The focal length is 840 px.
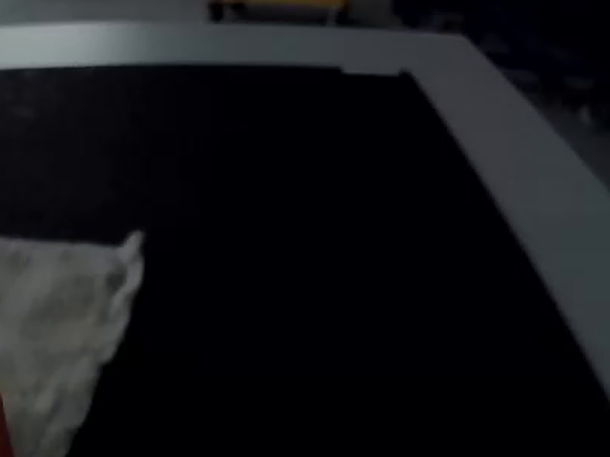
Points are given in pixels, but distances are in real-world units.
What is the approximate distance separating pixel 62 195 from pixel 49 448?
277 millimetres

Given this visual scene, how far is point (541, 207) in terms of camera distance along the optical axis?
2.105 feet

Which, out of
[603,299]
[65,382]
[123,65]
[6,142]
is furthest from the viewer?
[123,65]

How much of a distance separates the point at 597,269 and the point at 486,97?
375mm

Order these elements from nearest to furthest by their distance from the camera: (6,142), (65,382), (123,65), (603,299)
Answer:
1. (65,382)
2. (603,299)
3. (6,142)
4. (123,65)

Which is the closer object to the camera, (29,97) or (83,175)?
(83,175)

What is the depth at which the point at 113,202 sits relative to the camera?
587mm

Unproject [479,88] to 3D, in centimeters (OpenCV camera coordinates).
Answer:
(19.7, -16.1, 91.5)

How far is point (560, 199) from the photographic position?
659mm

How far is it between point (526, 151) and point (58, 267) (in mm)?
450

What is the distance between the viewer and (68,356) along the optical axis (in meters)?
0.415

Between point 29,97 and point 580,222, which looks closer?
point 580,222

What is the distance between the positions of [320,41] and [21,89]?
40.2 cm

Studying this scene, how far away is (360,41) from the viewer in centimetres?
106.2

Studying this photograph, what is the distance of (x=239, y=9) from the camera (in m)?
3.407

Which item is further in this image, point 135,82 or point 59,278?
point 135,82

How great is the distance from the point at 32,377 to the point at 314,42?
72.8cm

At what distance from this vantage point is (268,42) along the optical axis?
1015mm

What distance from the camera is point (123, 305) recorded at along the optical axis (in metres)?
0.461

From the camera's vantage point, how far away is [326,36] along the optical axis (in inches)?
42.10

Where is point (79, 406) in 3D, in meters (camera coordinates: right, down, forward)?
(-0.109, 0.085, 0.383)

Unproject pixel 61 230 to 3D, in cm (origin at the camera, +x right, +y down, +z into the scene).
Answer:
(-16.5, 0.0, 54.6)

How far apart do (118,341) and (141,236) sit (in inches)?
4.31
